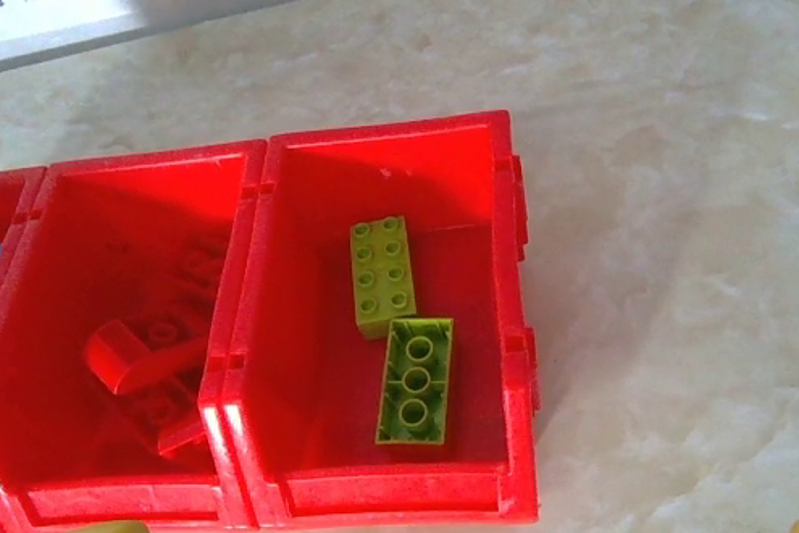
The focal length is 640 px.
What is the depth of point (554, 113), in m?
0.400
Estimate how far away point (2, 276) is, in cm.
29.5
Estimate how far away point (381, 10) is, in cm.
47.3
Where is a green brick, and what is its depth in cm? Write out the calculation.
Location: (414, 396)
Endpoints: (410, 444), (419, 318)
Apparent span = sqrt((419 - 410)**2 + (444 - 318)**2) = 126 px
Actual span ~ 6.1 cm
Distance = focal length * actual span / apparent span = 640 * 6.1 / 126 = 31.0 cm
